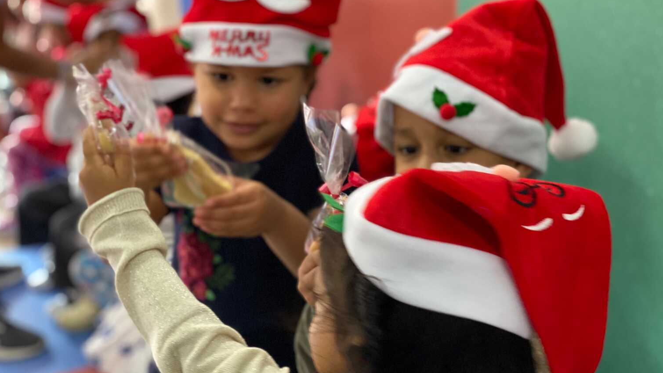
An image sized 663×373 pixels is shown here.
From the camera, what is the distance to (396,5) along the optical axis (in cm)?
131

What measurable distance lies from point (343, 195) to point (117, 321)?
1.11 metres

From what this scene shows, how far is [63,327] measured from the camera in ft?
5.53

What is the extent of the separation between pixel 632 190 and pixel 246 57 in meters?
0.63

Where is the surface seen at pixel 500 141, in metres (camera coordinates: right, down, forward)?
(0.24, -0.06, 0.80)

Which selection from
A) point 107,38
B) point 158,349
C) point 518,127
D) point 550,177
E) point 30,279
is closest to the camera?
point 158,349

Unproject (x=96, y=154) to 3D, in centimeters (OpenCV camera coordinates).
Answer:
(-24, -3, 58)

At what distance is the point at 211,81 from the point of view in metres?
0.92

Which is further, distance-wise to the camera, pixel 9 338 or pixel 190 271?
pixel 9 338

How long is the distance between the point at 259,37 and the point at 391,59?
0.52 metres

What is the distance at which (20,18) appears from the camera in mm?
2261

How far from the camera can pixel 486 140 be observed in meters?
0.80

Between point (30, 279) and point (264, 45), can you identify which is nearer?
point (264, 45)

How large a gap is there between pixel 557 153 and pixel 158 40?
1.08m

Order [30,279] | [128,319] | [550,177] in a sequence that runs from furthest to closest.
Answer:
[30,279] > [128,319] > [550,177]

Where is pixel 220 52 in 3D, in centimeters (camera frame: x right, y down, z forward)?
(-18, -21, 89)

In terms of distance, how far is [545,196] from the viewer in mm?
508

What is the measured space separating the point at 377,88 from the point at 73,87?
0.99 meters

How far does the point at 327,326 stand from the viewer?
0.51 meters

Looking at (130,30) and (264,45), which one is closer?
(264,45)

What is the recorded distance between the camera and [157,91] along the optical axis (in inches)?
57.5

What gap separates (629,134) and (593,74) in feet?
0.39

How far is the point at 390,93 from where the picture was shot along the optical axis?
0.85 meters
